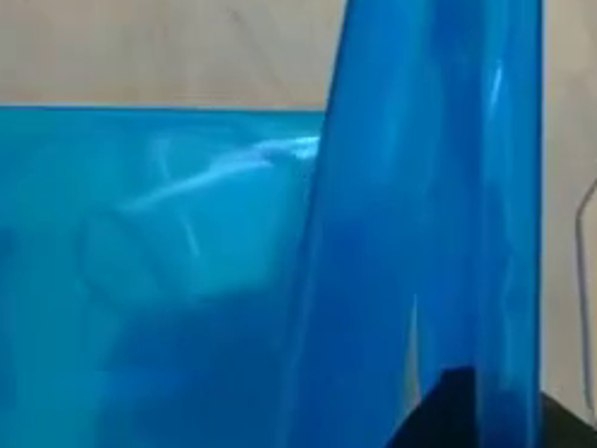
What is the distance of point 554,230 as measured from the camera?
0.838 ft

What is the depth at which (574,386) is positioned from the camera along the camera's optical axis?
25.0 cm

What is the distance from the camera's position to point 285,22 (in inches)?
10.23

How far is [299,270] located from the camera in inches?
9.60

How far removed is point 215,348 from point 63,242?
0.06 metres

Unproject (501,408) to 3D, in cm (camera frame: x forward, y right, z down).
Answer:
(8.6, 2.3, 2.1)

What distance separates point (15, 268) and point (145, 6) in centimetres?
9.1

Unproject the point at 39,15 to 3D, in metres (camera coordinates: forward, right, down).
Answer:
(0.259, -0.079, -0.064)

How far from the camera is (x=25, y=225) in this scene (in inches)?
9.79

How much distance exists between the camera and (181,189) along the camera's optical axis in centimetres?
25.1

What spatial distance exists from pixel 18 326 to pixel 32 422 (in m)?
0.03

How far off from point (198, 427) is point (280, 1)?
13.8 centimetres

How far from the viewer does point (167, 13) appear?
25.9 cm

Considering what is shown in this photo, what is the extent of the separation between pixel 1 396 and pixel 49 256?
0.143 ft

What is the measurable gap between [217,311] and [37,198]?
6.4cm

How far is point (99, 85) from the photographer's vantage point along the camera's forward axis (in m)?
0.26

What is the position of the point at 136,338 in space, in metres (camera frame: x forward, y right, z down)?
(0.245, -0.048, 0.035)

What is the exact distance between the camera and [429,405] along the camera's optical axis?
0.297ft
